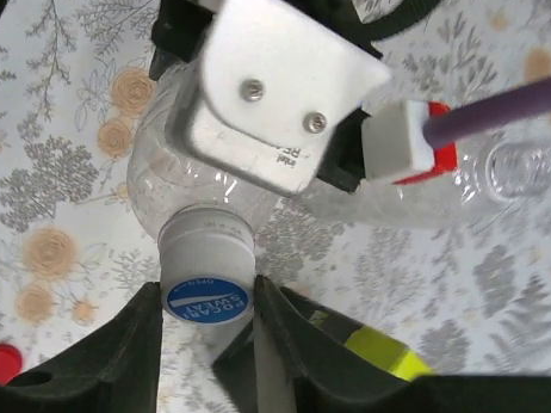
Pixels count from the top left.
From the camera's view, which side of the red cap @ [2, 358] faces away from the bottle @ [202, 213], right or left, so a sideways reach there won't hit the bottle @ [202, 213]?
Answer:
Left
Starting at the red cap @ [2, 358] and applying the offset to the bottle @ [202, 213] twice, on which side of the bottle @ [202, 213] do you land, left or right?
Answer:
Right
